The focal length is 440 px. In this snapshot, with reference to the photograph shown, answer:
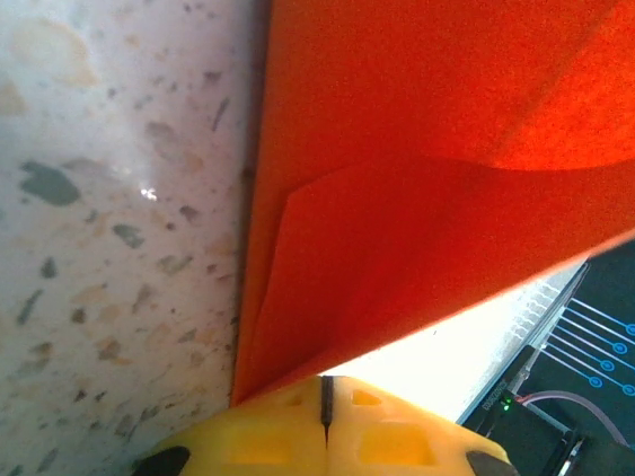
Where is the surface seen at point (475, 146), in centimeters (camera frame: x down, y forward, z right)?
(-1.5, 7.0, 2.5)

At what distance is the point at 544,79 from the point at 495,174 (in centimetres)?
1.6

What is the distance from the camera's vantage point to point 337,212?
0.063 meters

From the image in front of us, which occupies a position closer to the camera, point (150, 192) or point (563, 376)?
point (150, 192)

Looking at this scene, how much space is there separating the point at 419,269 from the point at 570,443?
404mm

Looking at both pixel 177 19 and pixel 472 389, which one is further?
pixel 472 389

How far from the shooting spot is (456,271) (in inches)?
2.89

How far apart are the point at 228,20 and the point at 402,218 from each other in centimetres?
4.0

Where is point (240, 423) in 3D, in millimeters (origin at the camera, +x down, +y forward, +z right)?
(29, 69, -12)

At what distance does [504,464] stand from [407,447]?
16mm

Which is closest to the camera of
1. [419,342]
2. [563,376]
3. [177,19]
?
[177,19]

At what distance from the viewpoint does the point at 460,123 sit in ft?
0.217

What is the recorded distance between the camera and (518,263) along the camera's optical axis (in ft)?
0.229

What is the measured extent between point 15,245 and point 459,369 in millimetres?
228

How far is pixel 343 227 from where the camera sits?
65mm

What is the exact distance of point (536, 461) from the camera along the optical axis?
374mm

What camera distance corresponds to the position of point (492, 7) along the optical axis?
0.187 feet

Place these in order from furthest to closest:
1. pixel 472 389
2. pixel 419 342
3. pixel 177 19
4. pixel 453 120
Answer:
pixel 472 389, pixel 419 342, pixel 453 120, pixel 177 19

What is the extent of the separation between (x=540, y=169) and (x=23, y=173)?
0.237 ft

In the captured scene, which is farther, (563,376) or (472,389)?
(563,376)

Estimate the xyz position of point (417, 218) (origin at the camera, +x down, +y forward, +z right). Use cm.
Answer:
(-0.3, 7.2, 1.6)

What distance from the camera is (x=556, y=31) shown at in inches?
2.46

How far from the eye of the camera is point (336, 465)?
5.8 centimetres
